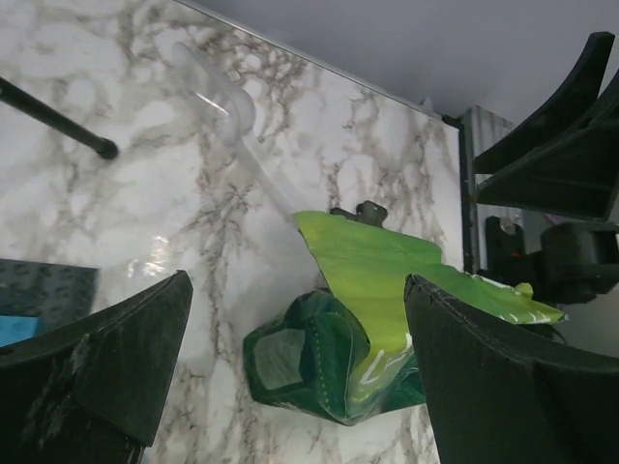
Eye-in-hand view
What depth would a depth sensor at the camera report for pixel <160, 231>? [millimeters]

About 370 mm.

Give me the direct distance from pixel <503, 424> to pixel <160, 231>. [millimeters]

About 353 mm.

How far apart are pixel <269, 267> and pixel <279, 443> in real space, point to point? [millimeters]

About 169 mm.

